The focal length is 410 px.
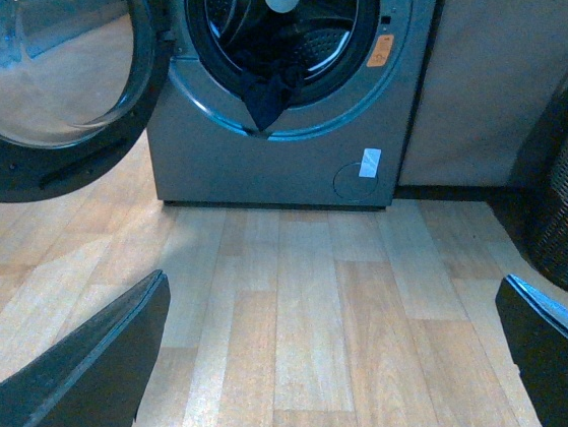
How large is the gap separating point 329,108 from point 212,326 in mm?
556

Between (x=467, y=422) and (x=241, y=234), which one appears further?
(x=241, y=234)

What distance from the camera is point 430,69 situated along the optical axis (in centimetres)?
94.3

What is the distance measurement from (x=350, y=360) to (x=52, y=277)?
2.187 feet

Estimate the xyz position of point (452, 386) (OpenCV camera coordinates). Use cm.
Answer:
(29.8, 30.6, 70.7)

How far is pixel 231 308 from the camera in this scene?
84.3 cm

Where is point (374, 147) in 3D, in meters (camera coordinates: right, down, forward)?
(0.229, -0.166, 1.021)

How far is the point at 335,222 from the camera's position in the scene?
1.107 metres

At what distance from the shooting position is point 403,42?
2.823 ft

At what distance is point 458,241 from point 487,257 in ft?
0.266

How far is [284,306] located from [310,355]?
130mm

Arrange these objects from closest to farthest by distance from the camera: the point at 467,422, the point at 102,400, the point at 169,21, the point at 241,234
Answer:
the point at 102,400 < the point at 467,422 < the point at 169,21 < the point at 241,234

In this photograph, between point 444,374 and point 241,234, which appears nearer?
point 444,374

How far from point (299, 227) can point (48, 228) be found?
25.35 inches

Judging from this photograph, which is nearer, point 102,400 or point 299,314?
point 102,400

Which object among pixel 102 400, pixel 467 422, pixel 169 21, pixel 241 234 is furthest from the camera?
pixel 241 234

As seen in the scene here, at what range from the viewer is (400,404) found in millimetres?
676

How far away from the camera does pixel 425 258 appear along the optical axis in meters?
0.997

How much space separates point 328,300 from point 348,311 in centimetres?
4.8

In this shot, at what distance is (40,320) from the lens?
2.633ft

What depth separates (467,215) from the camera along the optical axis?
1159 mm

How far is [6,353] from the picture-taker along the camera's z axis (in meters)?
0.739

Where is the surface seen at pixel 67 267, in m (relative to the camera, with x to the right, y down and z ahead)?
(-0.492, 0.124, 0.926)
